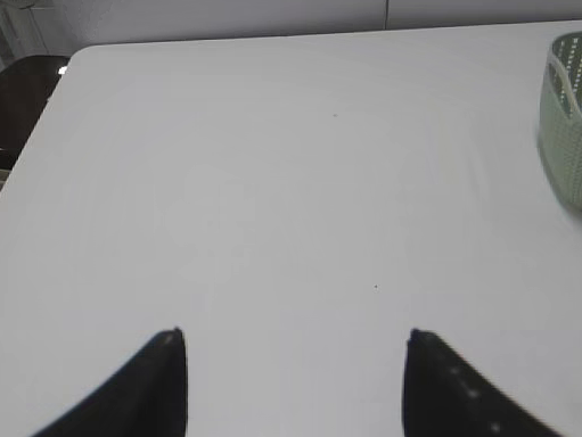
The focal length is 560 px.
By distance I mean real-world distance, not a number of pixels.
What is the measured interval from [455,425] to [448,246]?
37.5cm

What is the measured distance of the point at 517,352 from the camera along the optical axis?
37.8cm

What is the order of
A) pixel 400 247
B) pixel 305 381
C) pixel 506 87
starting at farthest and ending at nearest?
1. pixel 506 87
2. pixel 400 247
3. pixel 305 381

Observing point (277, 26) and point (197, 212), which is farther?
point (277, 26)

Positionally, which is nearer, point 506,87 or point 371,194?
point 371,194

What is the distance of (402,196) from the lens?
0.491 metres

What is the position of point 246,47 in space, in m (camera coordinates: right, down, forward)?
(-0.053, -0.206, 0.674)

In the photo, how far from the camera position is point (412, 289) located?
0.419m

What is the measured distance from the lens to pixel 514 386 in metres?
0.361

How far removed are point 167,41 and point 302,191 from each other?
0.321m

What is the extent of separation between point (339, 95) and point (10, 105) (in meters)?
0.656

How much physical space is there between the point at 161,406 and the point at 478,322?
0.338 metres

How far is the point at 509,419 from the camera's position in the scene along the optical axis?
0.083 metres

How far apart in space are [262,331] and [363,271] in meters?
0.093

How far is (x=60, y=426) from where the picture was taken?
8.0cm

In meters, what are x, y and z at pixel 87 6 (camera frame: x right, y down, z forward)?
(-0.239, -0.248, 0.659)

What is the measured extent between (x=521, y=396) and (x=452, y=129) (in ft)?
0.934

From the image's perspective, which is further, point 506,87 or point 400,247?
point 506,87

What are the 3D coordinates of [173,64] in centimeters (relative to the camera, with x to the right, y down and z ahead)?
(-13.6, -17.9, 65.1)

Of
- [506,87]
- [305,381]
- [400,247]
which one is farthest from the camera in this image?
[506,87]

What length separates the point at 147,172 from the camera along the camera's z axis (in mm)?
519

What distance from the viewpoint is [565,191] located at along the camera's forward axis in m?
0.453

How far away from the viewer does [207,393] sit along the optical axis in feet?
1.199
